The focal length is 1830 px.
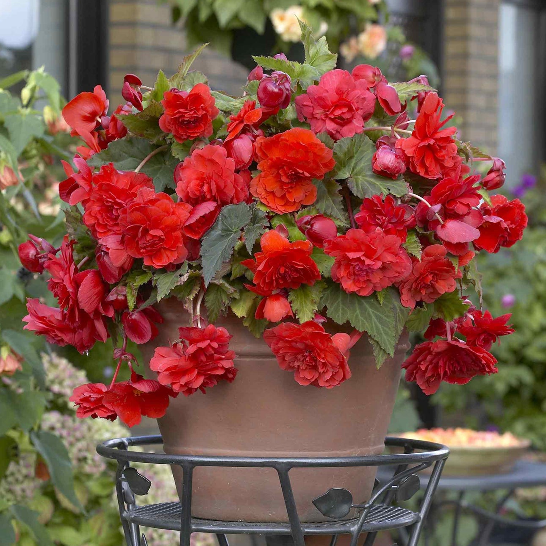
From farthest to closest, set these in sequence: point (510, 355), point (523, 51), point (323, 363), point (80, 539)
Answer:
point (523, 51) → point (510, 355) → point (80, 539) → point (323, 363)

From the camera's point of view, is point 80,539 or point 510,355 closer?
point 80,539

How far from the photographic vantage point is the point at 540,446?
8057 mm

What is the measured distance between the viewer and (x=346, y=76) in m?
2.13

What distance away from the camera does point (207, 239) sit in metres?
2.04

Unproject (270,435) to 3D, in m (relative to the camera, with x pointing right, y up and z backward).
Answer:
(0.00, -0.19, -2.13)

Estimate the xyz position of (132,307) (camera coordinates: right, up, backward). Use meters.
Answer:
(-0.16, -0.04, -2.10)

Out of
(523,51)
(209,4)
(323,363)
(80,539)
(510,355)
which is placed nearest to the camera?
(323,363)

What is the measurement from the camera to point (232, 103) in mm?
2224

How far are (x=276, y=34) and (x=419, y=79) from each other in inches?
130

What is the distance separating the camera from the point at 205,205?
6.68 ft

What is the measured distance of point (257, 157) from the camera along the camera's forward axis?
2.10 m

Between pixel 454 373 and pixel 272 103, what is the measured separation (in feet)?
1.33

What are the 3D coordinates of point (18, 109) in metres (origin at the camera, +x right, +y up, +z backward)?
(-0.45, 0.29, -3.23)

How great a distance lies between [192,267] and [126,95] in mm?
242

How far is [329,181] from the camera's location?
2.11 metres

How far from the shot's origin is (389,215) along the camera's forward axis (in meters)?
2.04

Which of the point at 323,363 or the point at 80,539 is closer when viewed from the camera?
the point at 323,363

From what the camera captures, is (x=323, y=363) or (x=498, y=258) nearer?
(x=323, y=363)

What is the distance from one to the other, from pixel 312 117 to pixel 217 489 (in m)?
0.45

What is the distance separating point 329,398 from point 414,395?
6455mm

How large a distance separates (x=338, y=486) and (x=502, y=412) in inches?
257

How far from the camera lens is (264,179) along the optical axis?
205 cm
